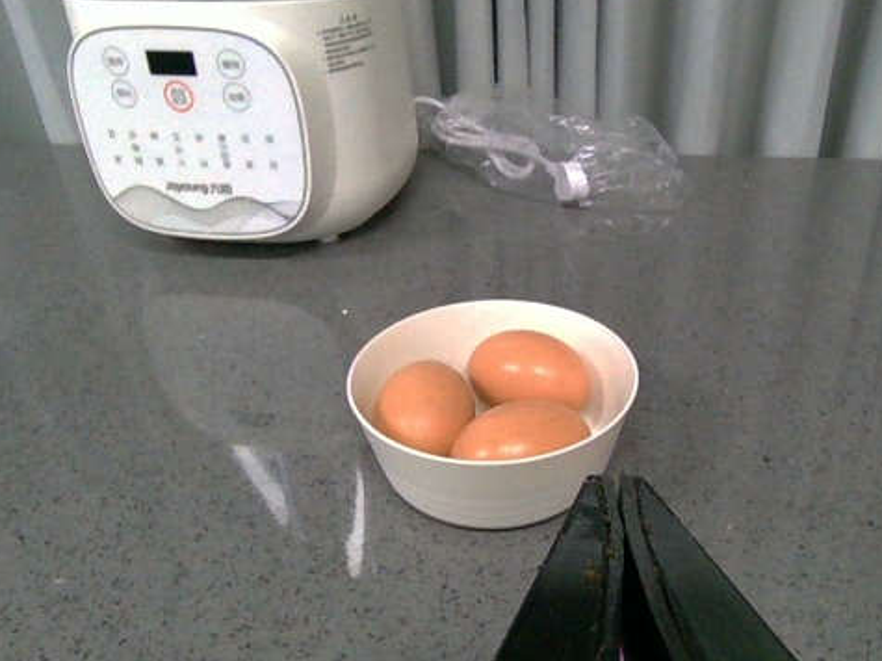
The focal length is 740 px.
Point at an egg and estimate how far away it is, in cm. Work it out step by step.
Position in the image: (524, 427)
Opposite edges: (455, 442), (580, 417)
Size in the image = sqrt((580 - 455)^2 + (442 - 417)^2) = 127 px
Actual size ≈ 5.0 cm
Depth = focal length * actual size / size in the image = 740 * 5.0 / 127 = 29.1 cm
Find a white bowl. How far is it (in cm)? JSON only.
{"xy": [531, 489], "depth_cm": 27.2}
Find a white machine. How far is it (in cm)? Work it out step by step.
Position in the image: (240, 78)
Opposite edges: (70, 69), (404, 35)
Size in the image = sqrt((404 - 70)^2 + (69 - 35)^2) = 336 px
Actual size ≈ 21.1 cm
Depth = focal length * actual size / size in the image = 740 * 21.1 / 336 = 46.5 cm
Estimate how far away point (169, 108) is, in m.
0.448
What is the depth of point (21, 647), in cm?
24.4
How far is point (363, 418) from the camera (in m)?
0.277
